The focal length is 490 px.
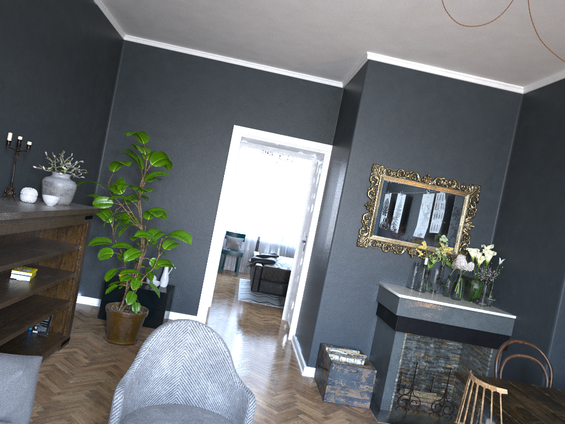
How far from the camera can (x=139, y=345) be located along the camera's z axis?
441 cm

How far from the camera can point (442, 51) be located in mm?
4049

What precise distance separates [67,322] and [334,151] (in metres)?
3.14

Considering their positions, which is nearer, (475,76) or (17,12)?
(17,12)

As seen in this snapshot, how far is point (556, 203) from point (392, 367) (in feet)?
5.96

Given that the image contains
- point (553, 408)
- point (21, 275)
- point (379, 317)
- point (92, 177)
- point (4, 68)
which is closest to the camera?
point (553, 408)

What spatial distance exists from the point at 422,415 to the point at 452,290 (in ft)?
3.55

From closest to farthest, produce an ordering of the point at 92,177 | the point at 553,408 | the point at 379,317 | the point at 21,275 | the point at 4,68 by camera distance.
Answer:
the point at 553,408 < the point at 4,68 < the point at 21,275 < the point at 379,317 < the point at 92,177

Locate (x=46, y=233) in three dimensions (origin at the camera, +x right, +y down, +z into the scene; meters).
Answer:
(-1.96, 0.12, 4.05)

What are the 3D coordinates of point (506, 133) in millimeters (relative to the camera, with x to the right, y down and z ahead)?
(2096, -808, 4572)

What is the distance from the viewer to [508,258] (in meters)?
4.27

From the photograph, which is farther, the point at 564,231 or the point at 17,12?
the point at 564,231

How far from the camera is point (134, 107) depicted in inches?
213

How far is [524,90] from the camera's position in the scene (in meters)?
4.53

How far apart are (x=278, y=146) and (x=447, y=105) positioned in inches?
91.9

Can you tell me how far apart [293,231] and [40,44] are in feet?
23.3

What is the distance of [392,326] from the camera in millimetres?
4041

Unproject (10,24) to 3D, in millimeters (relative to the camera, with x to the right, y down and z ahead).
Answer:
(-1706, -1223, 3065)

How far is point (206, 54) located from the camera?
544 centimetres

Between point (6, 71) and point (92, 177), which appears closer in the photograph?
point (6, 71)

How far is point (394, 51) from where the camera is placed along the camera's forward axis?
427 centimetres

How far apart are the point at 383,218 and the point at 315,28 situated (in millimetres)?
1767

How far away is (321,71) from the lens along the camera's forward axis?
5293 millimetres
